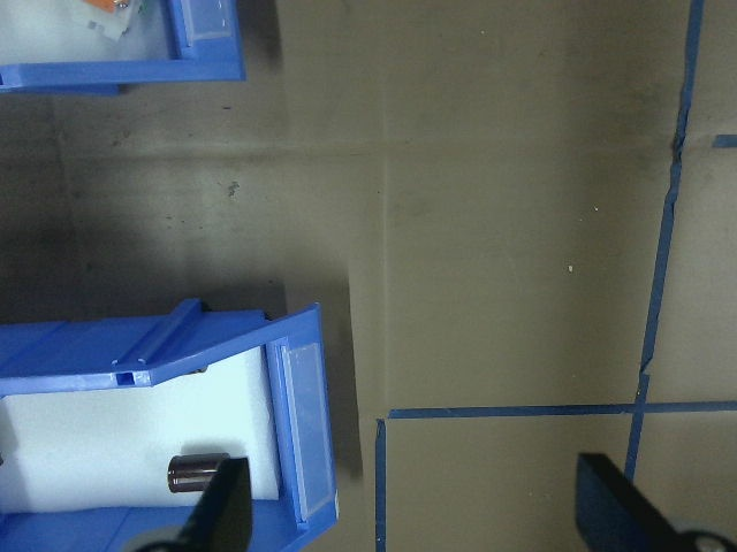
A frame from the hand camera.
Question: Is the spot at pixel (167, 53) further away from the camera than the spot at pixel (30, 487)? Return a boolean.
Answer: false

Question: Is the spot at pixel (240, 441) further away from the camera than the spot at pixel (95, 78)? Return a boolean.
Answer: true

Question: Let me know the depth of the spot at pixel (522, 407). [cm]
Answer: 48.4

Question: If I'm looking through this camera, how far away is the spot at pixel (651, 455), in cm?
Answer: 50.0

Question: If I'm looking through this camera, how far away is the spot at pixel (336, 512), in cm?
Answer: 44.6

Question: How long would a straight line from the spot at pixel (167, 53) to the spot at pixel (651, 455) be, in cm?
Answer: 53.5

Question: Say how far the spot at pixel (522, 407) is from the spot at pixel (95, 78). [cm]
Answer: 41.7

